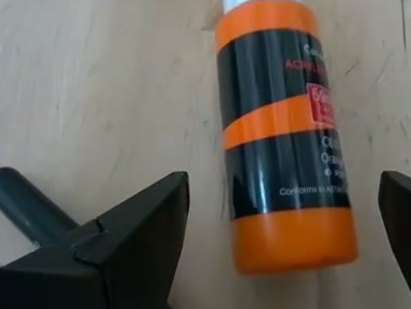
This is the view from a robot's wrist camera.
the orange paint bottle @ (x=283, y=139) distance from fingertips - 2 cm
